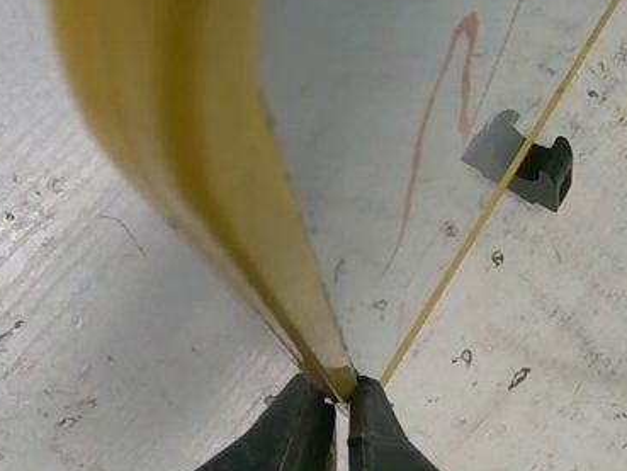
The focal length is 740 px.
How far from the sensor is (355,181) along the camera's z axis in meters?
0.248

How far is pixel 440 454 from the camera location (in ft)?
0.834

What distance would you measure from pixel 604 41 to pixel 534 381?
0.419 ft

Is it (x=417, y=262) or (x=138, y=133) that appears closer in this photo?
(x=138, y=133)

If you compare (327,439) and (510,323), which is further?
(510,323)

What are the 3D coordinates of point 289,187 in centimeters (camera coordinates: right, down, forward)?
(-0.7, -1.5, 24.4)

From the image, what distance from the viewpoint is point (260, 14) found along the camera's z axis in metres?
0.242

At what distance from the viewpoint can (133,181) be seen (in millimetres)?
232

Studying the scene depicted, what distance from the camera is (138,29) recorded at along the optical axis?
23.2 centimetres

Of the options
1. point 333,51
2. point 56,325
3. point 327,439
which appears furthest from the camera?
point 333,51

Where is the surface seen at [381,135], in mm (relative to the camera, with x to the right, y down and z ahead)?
(23, -33, 251)

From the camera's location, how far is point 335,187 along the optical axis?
24.7 cm

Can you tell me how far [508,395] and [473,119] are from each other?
0.327 ft

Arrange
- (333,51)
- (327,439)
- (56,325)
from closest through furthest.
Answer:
(327,439) < (56,325) < (333,51)

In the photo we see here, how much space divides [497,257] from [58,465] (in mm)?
160

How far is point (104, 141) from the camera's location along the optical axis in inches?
9.09

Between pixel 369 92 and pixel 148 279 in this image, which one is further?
pixel 369 92

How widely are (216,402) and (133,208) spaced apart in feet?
0.216

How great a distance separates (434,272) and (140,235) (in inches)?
3.88

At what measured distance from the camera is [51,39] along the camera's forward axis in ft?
0.735

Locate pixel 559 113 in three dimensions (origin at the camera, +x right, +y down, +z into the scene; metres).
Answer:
(0.090, -0.044, 0.267)

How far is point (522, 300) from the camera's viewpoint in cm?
26.3

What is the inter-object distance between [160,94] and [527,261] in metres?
0.138
